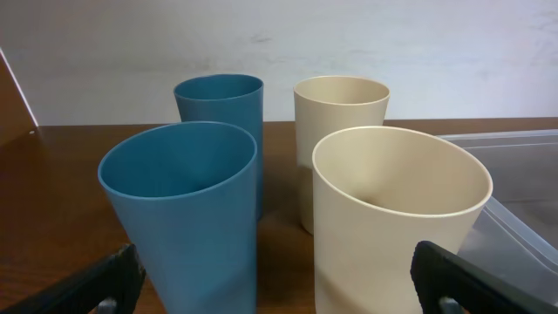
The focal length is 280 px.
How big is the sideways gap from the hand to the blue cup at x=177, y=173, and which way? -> About 75 mm left, I think.
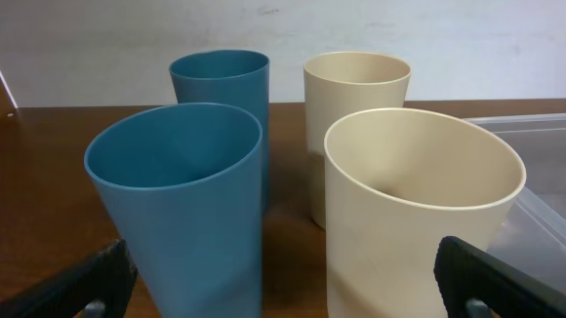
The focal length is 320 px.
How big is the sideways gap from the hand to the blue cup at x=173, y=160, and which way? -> About 75 mm left, I think.
